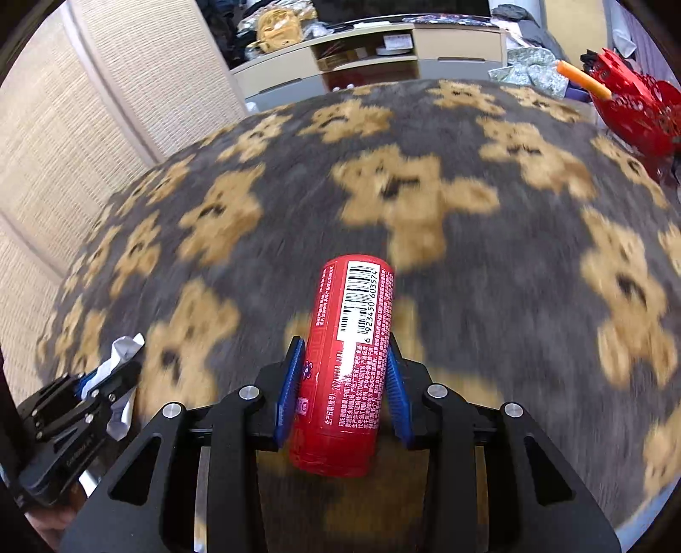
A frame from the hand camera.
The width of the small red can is 0.031 m.
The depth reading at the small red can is 0.093 m.
